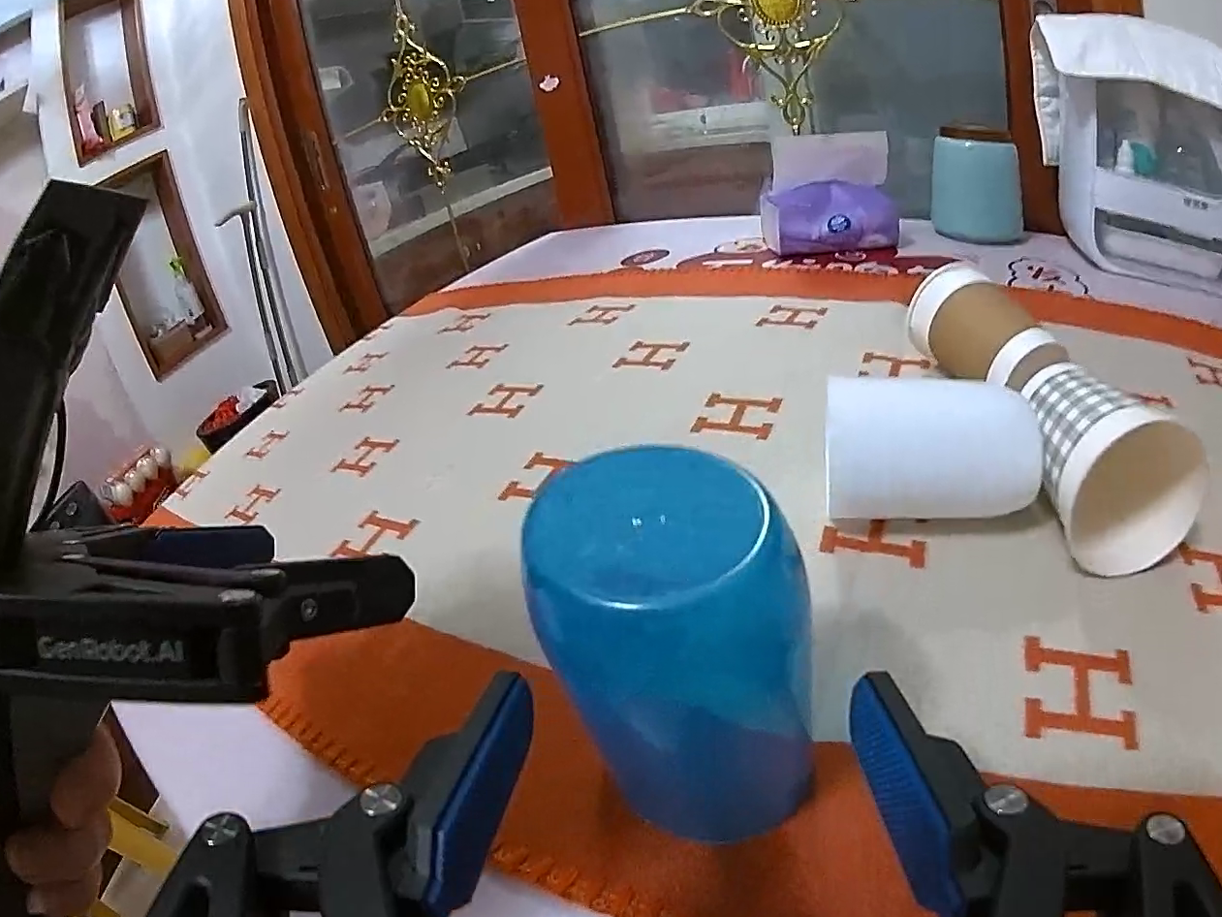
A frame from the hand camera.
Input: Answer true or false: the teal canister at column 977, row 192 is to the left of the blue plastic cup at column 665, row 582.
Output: false
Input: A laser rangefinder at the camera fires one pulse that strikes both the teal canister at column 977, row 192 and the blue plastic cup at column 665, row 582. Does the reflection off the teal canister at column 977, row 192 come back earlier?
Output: no
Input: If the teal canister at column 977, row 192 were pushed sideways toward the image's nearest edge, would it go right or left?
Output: right
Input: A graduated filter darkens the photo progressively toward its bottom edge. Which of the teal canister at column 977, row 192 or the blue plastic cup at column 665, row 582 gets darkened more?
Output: the blue plastic cup
